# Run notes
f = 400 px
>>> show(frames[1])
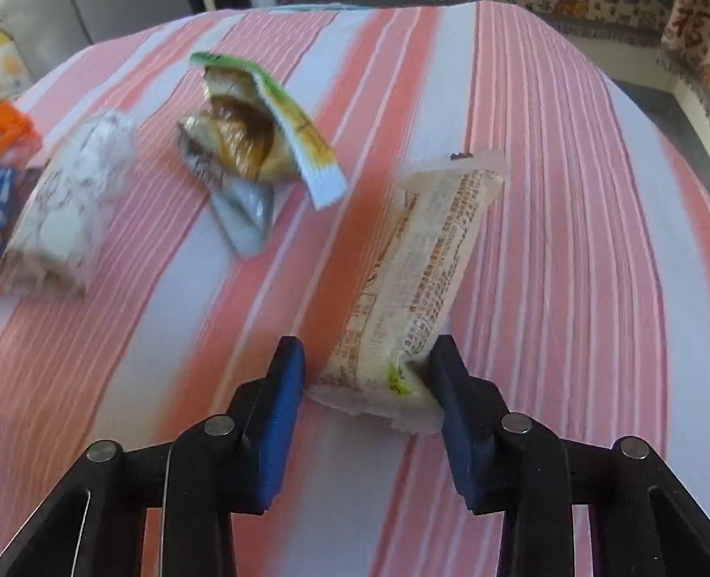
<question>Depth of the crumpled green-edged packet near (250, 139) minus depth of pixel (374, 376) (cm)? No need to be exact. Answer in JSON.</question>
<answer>{"value_cm": 3}</answer>
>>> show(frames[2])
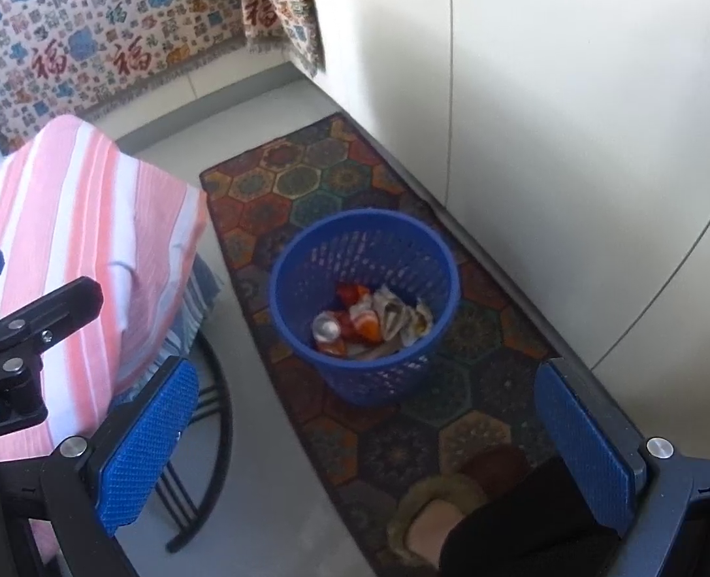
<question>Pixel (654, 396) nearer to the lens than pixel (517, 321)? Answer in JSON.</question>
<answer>{"value": true}</answer>
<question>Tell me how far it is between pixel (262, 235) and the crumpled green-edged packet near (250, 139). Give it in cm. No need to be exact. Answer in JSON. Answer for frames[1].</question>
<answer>{"value_cm": 4}</answer>
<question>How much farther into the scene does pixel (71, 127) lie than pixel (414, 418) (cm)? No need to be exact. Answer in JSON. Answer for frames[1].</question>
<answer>{"value_cm": 13}</answer>
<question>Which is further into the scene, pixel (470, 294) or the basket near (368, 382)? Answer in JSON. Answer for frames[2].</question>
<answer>{"value": "pixel (470, 294)"}</answer>
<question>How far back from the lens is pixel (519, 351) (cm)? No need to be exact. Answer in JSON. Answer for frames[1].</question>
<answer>{"value_cm": 13}</answer>
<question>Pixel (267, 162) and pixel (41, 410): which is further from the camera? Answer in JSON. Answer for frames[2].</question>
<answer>{"value": "pixel (267, 162)"}</answer>
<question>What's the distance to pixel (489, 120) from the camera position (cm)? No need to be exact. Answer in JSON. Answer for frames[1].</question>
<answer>{"value_cm": 18}</answer>
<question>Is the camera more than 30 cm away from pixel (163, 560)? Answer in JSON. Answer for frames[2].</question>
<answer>{"value": true}</answer>
